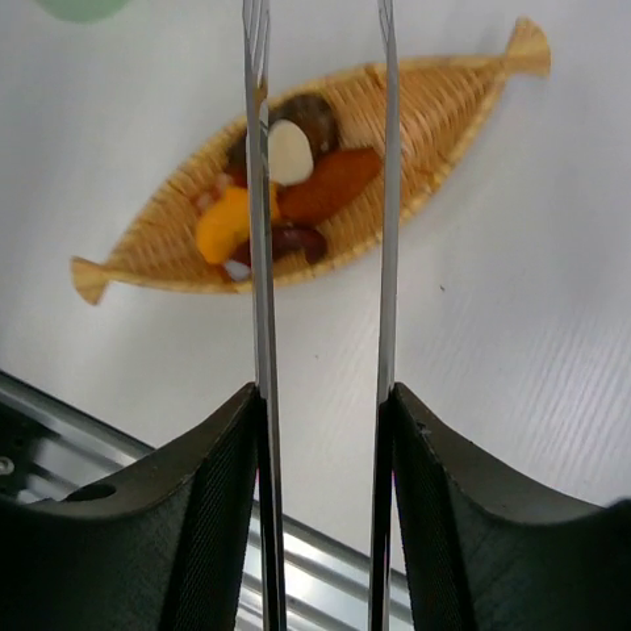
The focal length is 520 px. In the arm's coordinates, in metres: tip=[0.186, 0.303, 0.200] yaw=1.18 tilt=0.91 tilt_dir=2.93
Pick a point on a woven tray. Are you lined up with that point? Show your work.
Woven tray: pixel (448, 92)
Spot straight below the gripper: (390, 358)
Error right in the image ≈ 0.035 m
Error up in the image ≈ 0.151 m
Image right, in the arm's axes = (cos(yaw), sin(yaw)) = (cos(1.18), sin(1.18)) = (0.381, 0.925)
Image up, in the arm's axes = (-sin(yaw), cos(yaw)) = (-0.925, 0.381)
Move = error right * image right + error up * image up = 0.035 * (0.381, 0.925) + 0.151 * (-0.925, 0.381) = (-0.126, 0.090) m
New position = tip + move = (0.186, 0.303) + (-0.126, 0.090) = (0.060, 0.393) m
Distance to move = sqrt((-0.126)^2 + 0.090^2) = 0.155 m
Lined up (within 0.02 m)? 0.155 >= 0.02, so no
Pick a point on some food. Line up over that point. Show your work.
Food: pixel (291, 157)
Spot straight below the gripper: (390, 358)
Error right in the image ≈ -0.053 m
Error up in the image ≈ 0.116 m
Image right, in the arm's axes = (cos(yaw), sin(yaw)) = (cos(1.18), sin(1.18)) = (0.381, 0.925)
Image up, in the arm's axes = (-sin(yaw), cos(yaw)) = (-0.925, 0.381)
Move = error right * image right + error up * image up = -0.053 * (0.381, 0.925) + 0.116 * (-0.925, 0.381) = (-0.127, -0.005) m
New position = tip + move = (0.186, 0.303) + (-0.127, -0.005) = (0.059, 0.298) m
Distance to move = sqrt((-0.127)^2 + (-0.005)^2) = 0.127 m
Already lined up (within 0.02 m)? 0.127 >= 0.02, so no
